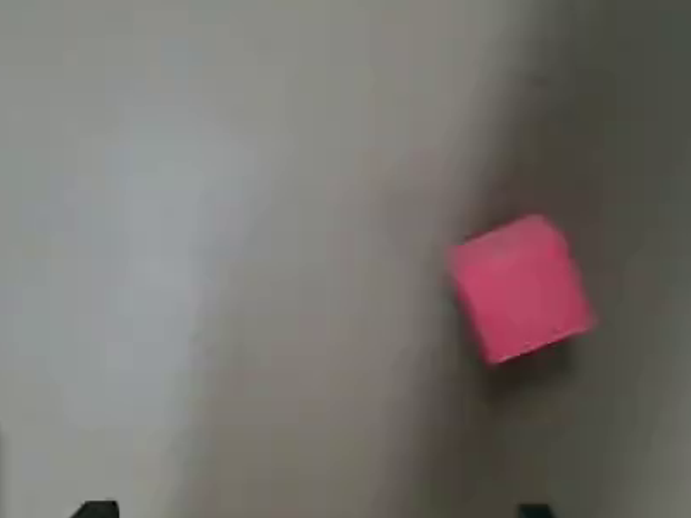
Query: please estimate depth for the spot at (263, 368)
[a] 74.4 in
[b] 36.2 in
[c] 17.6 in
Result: c
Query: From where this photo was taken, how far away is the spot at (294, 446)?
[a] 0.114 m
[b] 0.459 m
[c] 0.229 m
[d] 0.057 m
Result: b
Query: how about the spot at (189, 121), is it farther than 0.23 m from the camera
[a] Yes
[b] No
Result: a
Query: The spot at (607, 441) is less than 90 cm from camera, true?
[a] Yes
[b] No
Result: a
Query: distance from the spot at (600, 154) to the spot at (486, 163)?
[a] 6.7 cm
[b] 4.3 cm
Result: a
